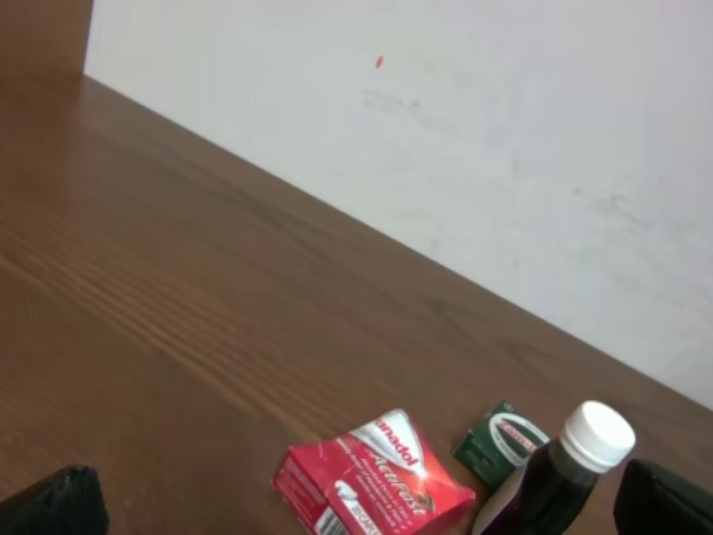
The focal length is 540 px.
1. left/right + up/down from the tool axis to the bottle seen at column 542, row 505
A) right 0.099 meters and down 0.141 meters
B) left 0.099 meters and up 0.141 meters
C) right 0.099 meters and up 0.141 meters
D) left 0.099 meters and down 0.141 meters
A
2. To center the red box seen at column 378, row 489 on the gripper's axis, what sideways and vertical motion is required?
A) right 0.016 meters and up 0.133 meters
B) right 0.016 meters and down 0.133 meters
B
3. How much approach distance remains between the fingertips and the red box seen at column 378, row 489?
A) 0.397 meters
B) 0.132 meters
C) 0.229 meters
B
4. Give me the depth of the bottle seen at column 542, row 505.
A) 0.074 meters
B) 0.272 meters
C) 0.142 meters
B
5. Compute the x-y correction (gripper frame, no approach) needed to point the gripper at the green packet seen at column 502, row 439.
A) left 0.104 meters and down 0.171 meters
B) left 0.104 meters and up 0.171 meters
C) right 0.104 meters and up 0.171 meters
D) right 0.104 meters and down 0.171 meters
D
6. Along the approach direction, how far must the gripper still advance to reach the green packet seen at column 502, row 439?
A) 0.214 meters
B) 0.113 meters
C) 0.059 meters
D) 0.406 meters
A
